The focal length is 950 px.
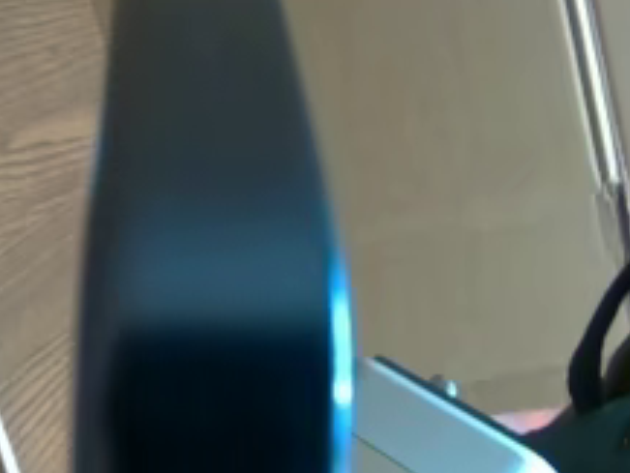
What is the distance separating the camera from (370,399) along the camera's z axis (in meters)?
0.16

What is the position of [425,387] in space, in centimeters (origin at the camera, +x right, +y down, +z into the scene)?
(1.8, 2.6, 16.5)

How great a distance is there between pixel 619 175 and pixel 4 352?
59.1 cm

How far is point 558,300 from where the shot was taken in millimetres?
1005

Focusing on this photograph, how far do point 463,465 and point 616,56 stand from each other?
830 mm

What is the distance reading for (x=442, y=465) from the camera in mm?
156

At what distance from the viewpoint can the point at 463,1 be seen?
36.79 inches

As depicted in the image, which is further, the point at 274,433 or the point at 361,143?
the point at 361,143

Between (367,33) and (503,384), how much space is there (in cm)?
38.9

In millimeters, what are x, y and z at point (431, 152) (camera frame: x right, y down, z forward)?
(107, -79, 981)

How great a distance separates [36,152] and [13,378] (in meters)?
0.22

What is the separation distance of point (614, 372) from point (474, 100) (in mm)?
740

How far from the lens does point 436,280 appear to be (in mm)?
1021

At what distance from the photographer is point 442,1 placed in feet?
3.07

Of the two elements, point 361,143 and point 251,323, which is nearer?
point 251,323

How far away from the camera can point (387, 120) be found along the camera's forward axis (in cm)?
97.8

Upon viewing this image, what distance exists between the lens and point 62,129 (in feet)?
2.85

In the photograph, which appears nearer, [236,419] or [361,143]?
[236,419]

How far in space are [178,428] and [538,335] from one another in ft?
3.30

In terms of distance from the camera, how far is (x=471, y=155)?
38.39 inches

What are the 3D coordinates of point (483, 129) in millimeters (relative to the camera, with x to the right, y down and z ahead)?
(153, -99, 966)
